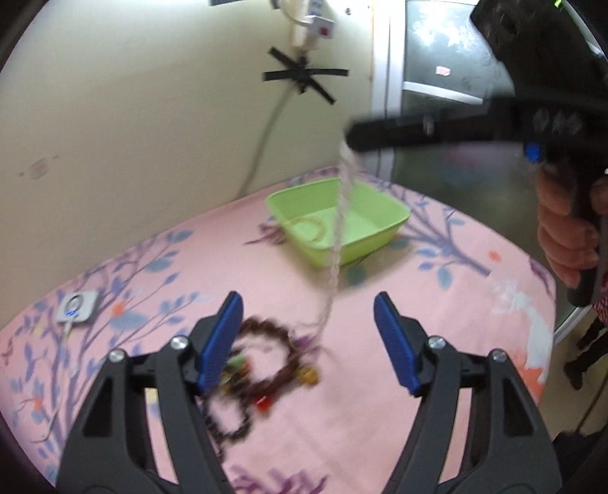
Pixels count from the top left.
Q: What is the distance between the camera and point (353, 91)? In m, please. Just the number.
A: 0.503
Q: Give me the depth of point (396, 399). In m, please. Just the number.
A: 0.168
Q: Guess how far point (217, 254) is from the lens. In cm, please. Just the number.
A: 33.6
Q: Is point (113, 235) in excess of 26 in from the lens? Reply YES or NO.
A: NO.
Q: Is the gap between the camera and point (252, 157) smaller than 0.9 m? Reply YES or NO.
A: YES.
